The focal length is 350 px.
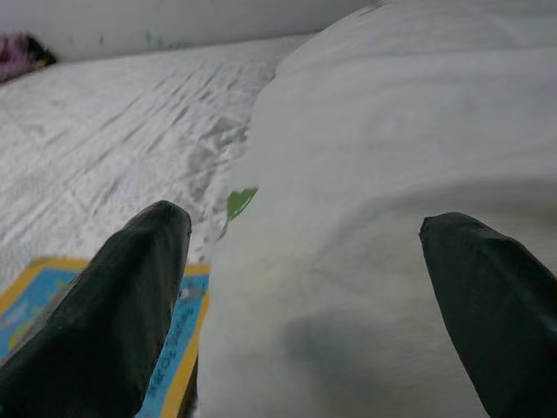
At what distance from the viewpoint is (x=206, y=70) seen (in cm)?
100.8

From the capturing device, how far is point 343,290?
123 mm

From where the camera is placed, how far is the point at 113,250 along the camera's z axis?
0.224 feet

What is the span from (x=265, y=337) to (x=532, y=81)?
141 millimetres

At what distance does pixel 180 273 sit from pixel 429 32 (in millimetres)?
207

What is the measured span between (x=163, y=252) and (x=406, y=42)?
0.676 feet

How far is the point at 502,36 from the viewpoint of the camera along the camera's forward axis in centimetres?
17.2

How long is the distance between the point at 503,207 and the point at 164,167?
47.1 centimetres

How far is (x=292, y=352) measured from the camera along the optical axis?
127 millimetres

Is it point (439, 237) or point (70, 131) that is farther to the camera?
point (70, 131)

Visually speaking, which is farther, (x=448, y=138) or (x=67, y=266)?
(x=67, y=266)

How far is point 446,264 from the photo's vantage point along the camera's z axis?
8.9 centimetres

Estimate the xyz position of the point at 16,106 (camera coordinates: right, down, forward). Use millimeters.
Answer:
(-679, -257, 925)

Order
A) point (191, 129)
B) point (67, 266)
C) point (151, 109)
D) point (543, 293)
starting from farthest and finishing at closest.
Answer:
point (151, 109)
point (191, 129)
point (67, 266)
point (543, 293)

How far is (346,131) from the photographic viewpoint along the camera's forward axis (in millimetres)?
175

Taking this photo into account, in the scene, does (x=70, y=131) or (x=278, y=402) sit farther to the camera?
(x=70, y=131)

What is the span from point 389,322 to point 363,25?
27.0 centimetres

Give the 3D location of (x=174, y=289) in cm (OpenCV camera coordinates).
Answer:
(-2.6, 2.2, 9.1)

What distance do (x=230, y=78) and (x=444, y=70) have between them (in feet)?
2.621

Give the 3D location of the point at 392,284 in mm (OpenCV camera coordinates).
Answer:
(38, 26, 115)

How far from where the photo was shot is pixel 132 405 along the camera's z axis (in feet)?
0.220

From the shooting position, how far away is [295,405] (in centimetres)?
12.5

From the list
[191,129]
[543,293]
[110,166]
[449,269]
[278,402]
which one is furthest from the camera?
[191,129]
